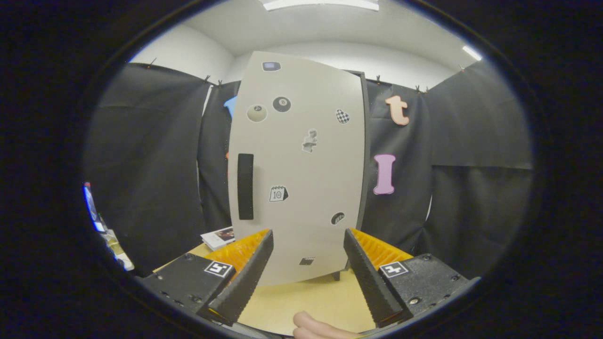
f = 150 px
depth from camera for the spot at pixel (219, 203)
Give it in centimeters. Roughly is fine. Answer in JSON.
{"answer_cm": 97}
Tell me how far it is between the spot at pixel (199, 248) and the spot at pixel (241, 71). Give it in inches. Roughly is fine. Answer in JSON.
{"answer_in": 76}
